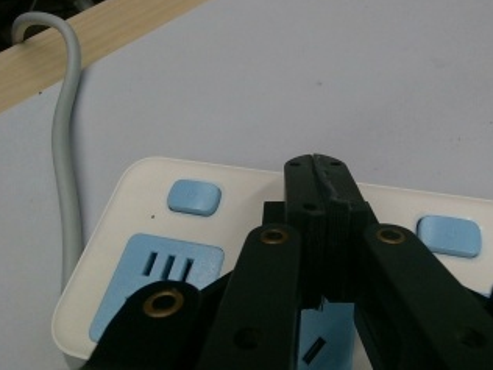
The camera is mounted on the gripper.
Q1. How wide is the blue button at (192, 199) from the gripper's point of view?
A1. about 1.1 centimeters

